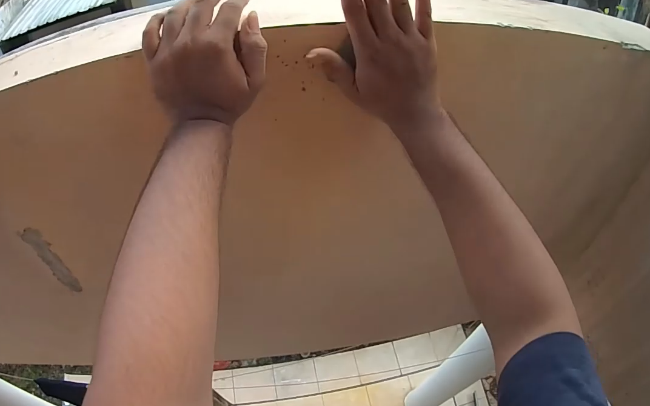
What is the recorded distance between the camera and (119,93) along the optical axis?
31.9 cm

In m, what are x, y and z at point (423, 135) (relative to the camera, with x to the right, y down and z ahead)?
(0.095, -0.064, 0.345)

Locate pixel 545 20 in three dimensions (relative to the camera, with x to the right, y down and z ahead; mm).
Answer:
(303, -241, 392)

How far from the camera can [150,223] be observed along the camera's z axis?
231 mm

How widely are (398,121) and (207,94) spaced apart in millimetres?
182

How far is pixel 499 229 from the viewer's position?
0.310 metres

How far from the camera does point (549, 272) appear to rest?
0.290m

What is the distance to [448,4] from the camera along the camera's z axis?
1.239 ft

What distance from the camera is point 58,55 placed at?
1.009 ft

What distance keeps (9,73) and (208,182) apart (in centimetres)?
31.1

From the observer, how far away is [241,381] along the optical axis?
3.310 m

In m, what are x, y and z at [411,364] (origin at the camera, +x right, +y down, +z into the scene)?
(0.863, 1.578, 3.332)

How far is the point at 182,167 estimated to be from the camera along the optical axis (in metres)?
0.266

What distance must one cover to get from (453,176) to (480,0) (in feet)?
0.881

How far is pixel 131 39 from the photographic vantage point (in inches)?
12.25
